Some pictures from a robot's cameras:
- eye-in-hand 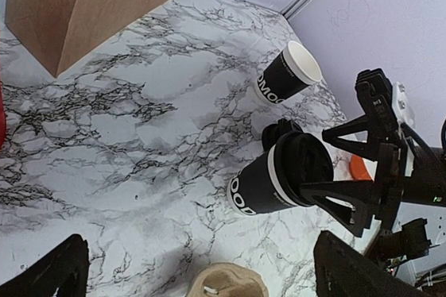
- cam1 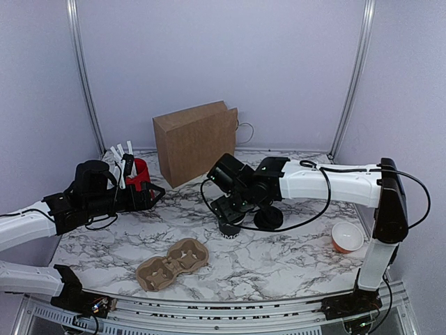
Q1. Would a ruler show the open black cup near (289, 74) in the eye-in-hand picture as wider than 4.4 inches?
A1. no

